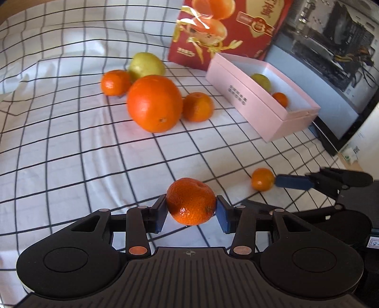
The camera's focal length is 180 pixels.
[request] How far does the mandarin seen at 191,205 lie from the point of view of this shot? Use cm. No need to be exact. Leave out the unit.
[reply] 12
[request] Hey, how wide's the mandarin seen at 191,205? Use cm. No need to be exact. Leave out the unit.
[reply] 4
